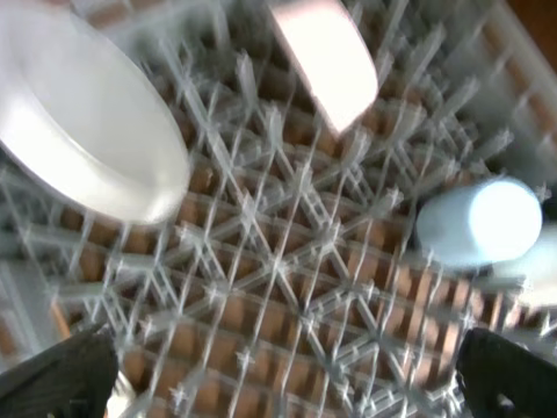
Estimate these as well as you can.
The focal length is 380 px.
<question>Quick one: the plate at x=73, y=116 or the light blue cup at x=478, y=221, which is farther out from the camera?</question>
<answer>the light blue cup</answer>
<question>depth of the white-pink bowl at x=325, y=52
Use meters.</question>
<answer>roughly 0.281 meters</answer>
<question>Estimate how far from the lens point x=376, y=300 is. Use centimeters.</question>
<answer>roughly 36.6 centimeters</answer>
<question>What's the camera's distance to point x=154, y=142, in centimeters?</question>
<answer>roughly 30.8 centimeters</answer>
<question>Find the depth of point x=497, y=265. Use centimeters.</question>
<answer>roughly 33.9 centimeters</answer>
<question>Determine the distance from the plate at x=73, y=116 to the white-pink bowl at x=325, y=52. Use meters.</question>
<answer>roughly 0.178 meters</answer>
